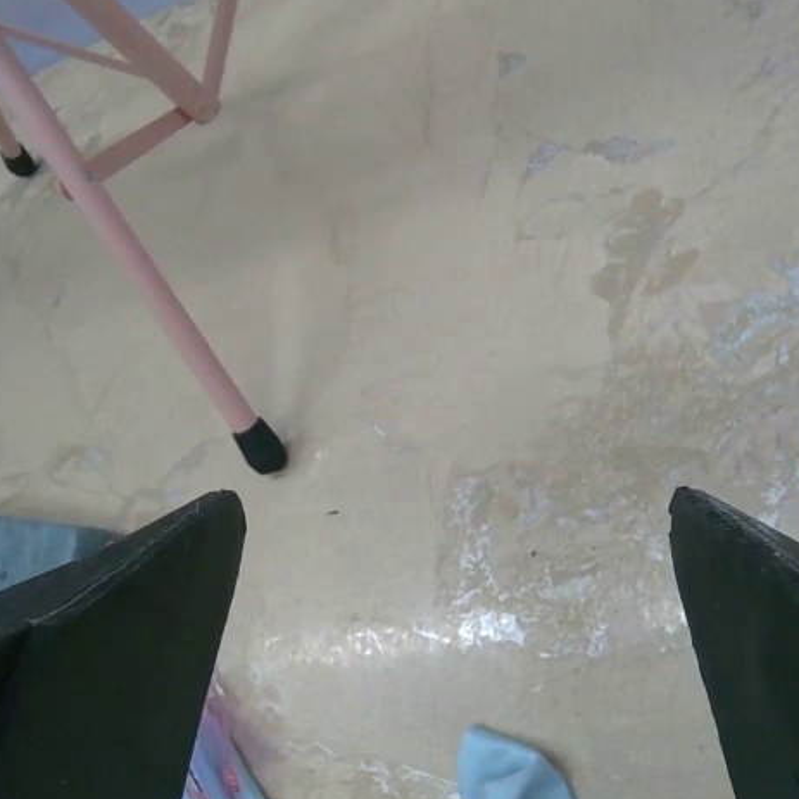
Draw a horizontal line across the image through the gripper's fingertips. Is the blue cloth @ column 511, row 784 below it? Yes.
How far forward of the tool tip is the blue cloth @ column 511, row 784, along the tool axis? Approximately 0.3 in.
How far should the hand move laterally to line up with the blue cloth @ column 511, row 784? Right: 0.9 in.
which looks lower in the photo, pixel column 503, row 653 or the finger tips Pixel column 503, row 653.
